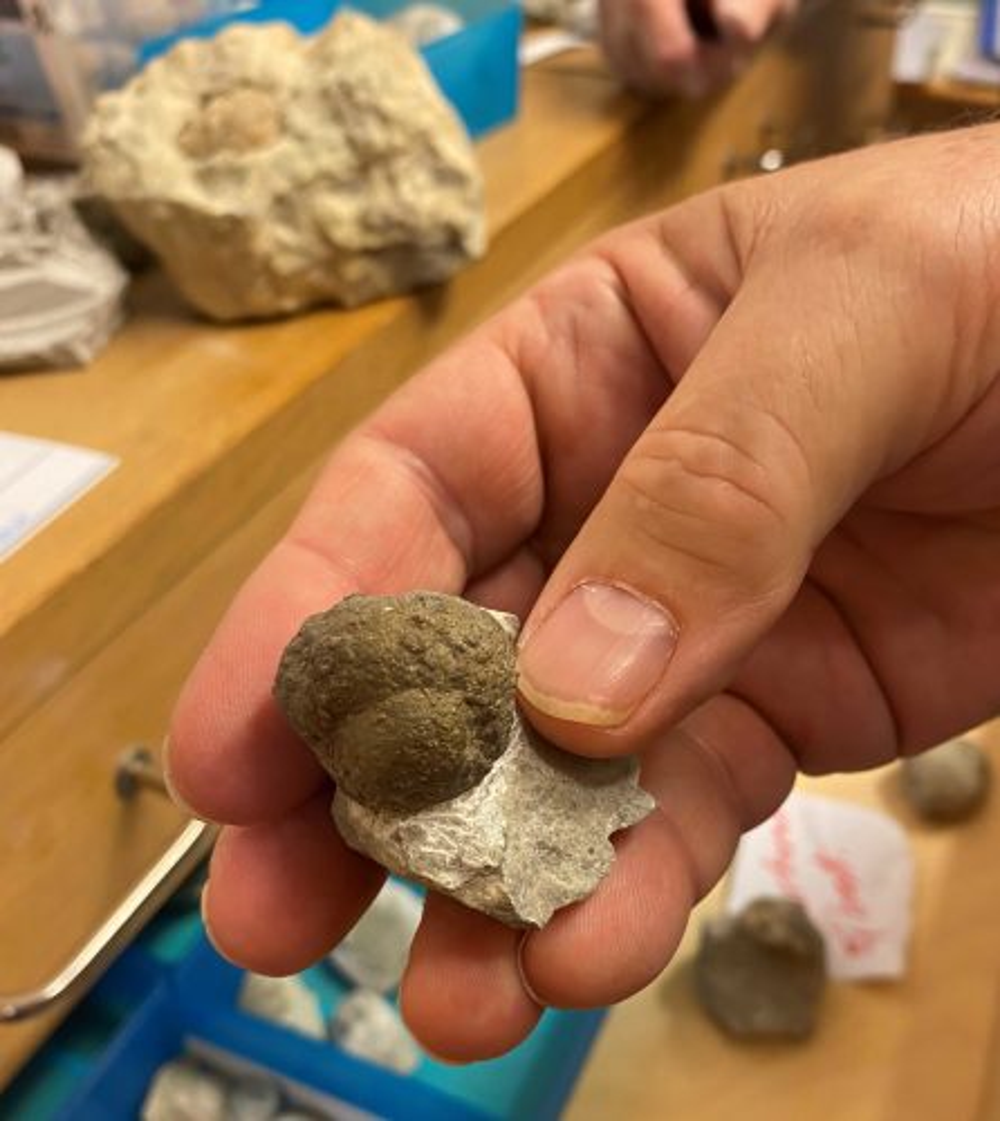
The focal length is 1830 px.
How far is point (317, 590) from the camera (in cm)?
33.2
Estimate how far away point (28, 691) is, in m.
0.34
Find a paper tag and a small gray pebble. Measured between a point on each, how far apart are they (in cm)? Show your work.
Paper tag: pixel (835, 879), depth ≈ 44.6 cm
Small gray pebble: pixel (763, 971), depth ≈ 40.9 cm
Difference in the image plane ≈ 2.7 cm
Depth difference = 44.6 - 40.9 = 3.7 cm
Total distance = √(difference in the image plane² + depth difference²) = √(2.7² + 3.7²) = 4.6 cm
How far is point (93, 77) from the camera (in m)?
0.46
